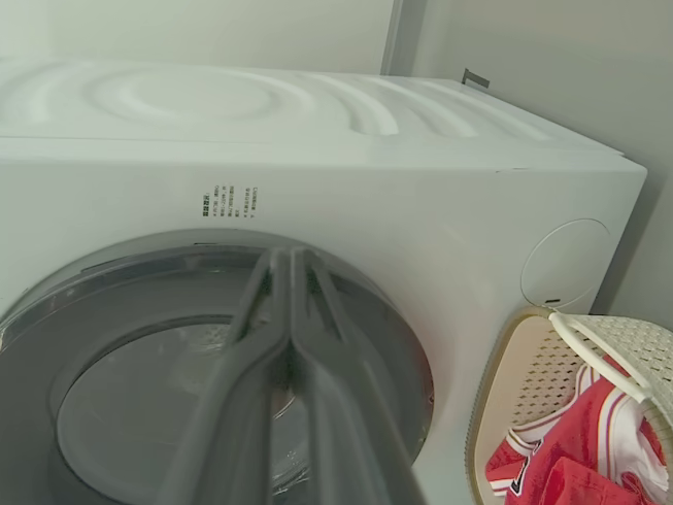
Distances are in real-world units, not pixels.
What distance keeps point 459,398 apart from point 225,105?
1.378 ft

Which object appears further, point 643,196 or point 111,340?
point 643,196

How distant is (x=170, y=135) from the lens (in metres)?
0.455

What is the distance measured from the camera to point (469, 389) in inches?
22.55

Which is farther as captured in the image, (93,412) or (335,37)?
(335,37)

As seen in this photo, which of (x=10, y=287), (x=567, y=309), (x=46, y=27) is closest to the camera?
(x=10, y=287)

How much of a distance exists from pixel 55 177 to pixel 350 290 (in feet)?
0.866

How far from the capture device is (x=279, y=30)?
930 mm

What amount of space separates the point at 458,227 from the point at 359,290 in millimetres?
112

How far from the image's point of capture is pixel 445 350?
0.541 m

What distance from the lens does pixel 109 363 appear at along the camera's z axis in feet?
1.546

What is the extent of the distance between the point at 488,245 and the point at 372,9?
2.118ft

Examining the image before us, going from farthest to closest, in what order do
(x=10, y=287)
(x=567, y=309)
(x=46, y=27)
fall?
(x=46, y=27), (x=567, y=309), (x=10, y=287)

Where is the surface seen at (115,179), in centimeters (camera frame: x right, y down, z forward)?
(-18.2, -6.0, 39.5)

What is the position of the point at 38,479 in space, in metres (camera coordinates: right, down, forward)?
(-0.312, 0.240, 0.486)

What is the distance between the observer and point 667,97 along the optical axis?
0.562 m

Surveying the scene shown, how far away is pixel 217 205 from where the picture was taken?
0.420 metres

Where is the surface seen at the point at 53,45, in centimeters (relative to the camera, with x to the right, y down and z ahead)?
(-50.9, -37.5, 84.7)

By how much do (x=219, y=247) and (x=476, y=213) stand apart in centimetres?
23.7

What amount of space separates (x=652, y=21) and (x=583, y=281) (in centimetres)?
29.7

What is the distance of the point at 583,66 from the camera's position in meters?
0.680

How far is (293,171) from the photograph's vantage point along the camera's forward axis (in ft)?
1.394

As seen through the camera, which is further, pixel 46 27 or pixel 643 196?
pixel 46 27
